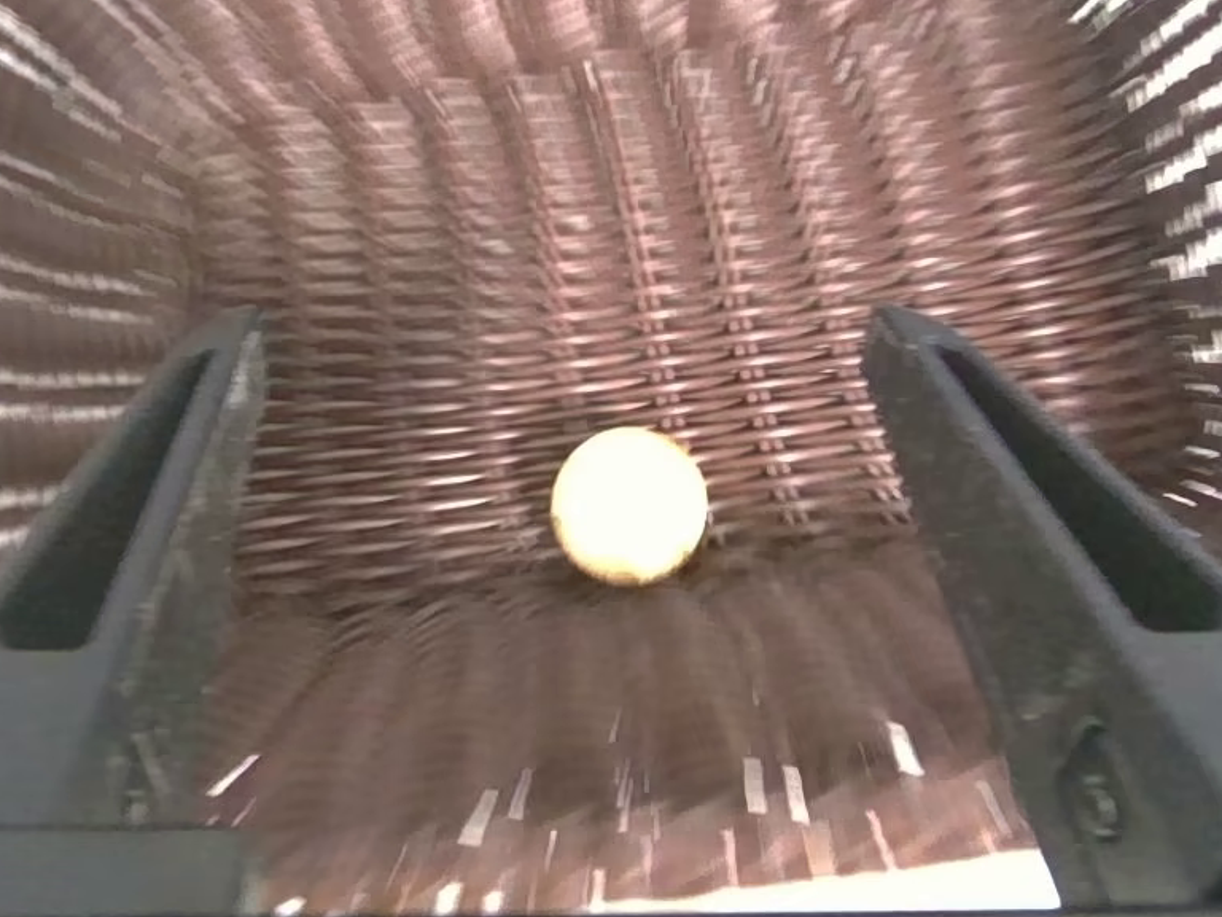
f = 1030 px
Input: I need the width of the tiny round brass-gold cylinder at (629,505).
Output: 3.9 centimetres
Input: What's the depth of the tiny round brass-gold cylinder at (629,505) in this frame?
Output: 25.0 centimetres
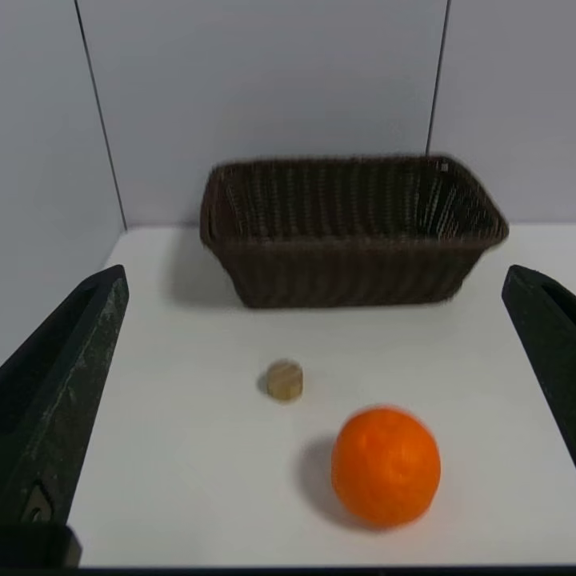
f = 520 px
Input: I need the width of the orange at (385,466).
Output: 7.0 centimetres
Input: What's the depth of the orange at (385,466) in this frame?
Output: 32.1 centimetres
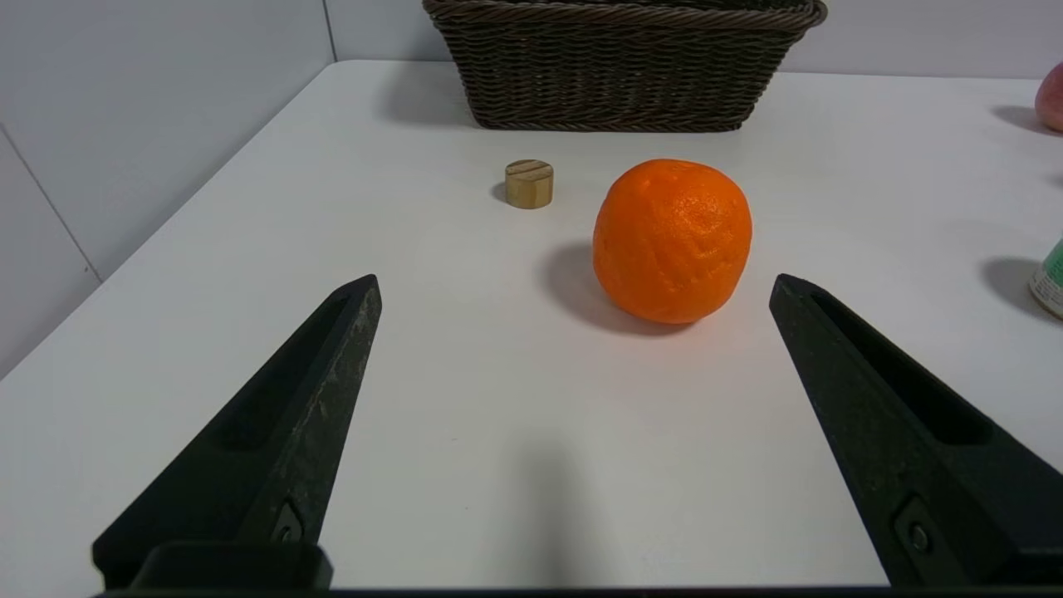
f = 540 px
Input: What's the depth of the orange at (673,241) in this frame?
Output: 22.8 centimetres
